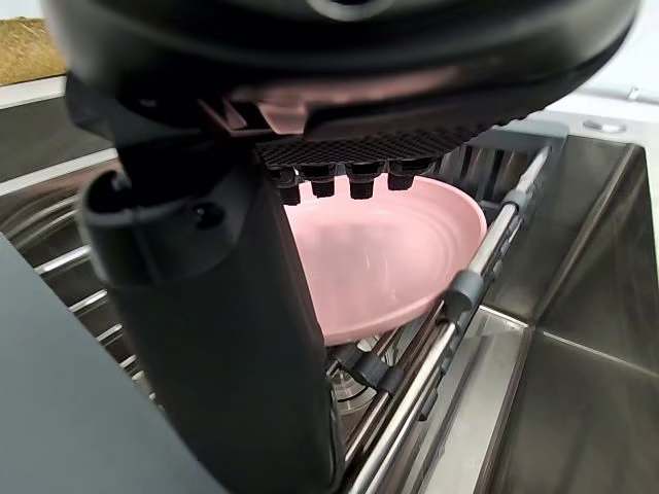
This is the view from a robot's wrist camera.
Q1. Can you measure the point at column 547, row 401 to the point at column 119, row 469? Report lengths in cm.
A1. approx 32.0 cm

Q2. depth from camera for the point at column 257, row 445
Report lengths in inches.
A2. Looks like 2.8 in.

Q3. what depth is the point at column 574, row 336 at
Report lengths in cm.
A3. Looks like 30.9 cm.

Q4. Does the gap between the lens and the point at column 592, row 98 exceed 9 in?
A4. Yes

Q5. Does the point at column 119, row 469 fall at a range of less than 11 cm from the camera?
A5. Yes

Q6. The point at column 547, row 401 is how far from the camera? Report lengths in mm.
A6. I'd say 274 mm.

